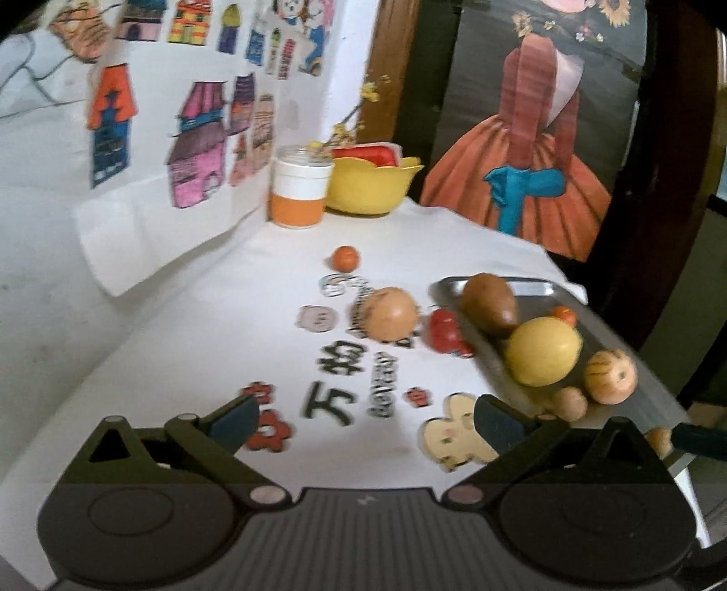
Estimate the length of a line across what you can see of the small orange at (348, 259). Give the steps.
Actual span ≈ 3.1 cm
Endpoints: (331, 259), (359, 259)
Span in the image = 359 − 331 = 28 px
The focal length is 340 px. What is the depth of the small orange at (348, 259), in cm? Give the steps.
Depth = focal length × actual span ÷ span in the image = 340 × 3.1 ÷ 28 = 37.6 cm
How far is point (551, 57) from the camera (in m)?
0.617
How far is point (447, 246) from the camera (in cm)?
50.9
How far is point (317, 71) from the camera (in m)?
0.472
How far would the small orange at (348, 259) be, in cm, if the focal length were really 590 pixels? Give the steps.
Depth = focal length × actual span ÷ span in the image = 590 × 3.1 ÷ 28 = 65.3 cm
